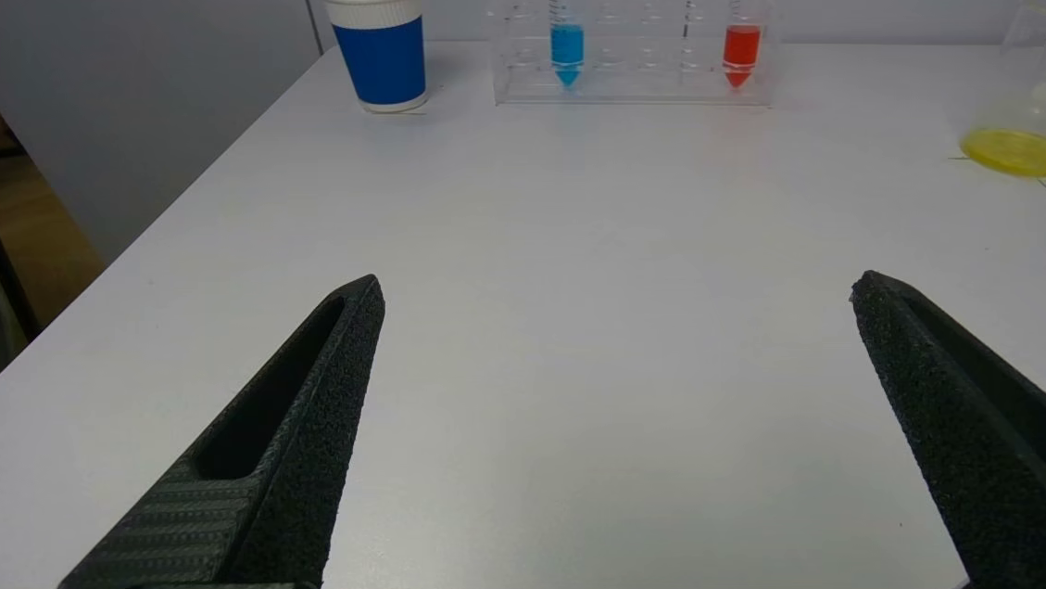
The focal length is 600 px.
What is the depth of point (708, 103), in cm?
51.8
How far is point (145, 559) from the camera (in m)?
0.063
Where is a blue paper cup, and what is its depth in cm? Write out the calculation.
Pixel: (381, 36)
Edge pixels: (340, 47), (422, 43)
Span in the image = sqrt((422 - 340)^2 + (47 - 43)^2) = 82 px
Real span ≈ 6.4 cm
Depth = focal length * real span / span in the image = 600 * 6.4 / 82 = 46.8 cm
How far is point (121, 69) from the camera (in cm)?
72.1
